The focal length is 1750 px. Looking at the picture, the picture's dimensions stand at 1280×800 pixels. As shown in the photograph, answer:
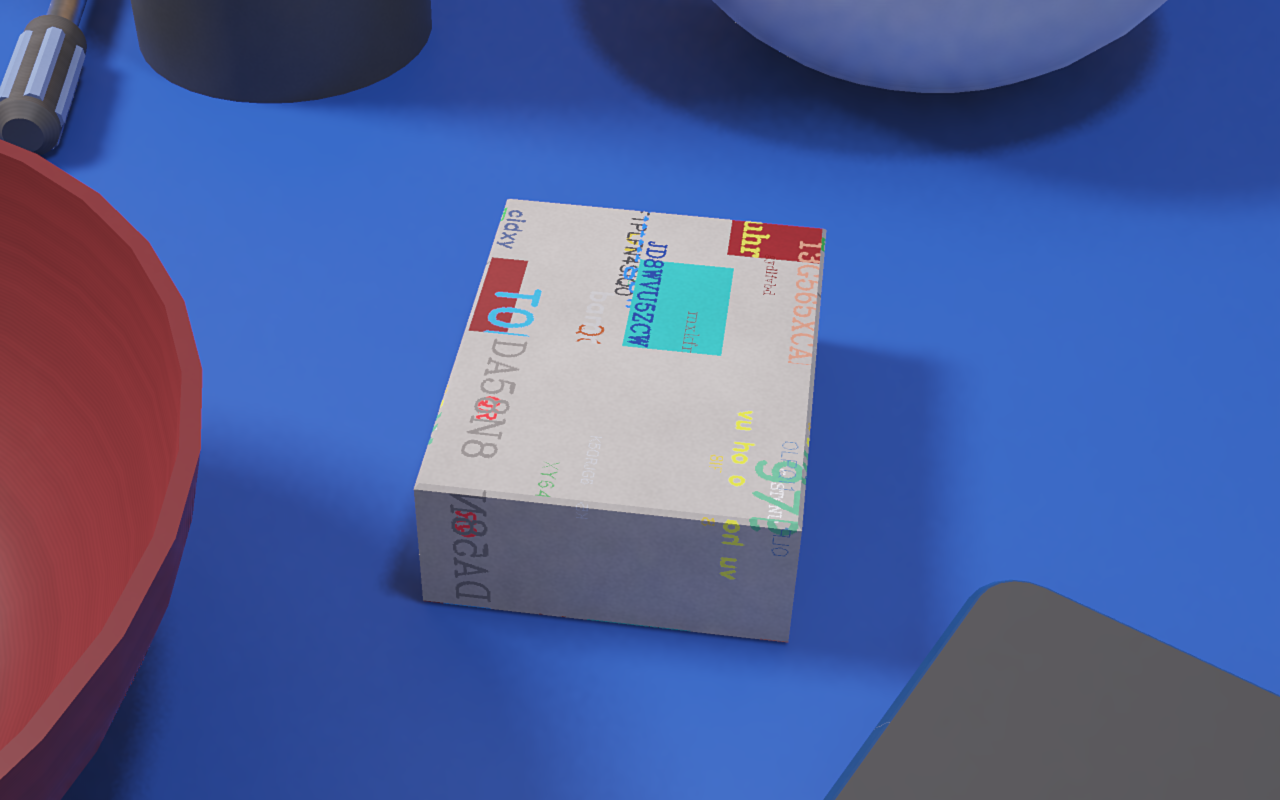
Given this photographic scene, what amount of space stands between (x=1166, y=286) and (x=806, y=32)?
0.100 meters

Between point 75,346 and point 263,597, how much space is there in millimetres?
54

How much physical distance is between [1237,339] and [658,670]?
0.154 meters

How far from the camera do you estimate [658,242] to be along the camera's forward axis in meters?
0.342

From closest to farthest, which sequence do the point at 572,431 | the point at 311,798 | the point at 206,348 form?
the point at 311,798 < the point at 572,431 < the point at 206,348

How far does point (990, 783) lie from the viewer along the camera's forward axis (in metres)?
0.272

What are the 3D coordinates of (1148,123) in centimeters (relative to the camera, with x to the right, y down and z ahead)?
(12.6, -6.9, 43.3)

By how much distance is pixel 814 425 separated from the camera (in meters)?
0.346

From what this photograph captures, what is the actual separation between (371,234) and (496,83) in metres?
0.070

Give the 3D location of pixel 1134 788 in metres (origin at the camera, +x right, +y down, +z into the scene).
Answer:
(0.077, 0.061, 0.272)

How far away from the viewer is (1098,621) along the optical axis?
0.978 feet

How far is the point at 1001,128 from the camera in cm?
43.0

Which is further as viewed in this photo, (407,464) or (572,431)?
(407,464)

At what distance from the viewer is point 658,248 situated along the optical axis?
0.340 meters

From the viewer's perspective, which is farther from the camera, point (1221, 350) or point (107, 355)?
point (1221, 350)

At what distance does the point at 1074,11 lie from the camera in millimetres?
387

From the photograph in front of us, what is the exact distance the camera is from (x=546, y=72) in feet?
1.458
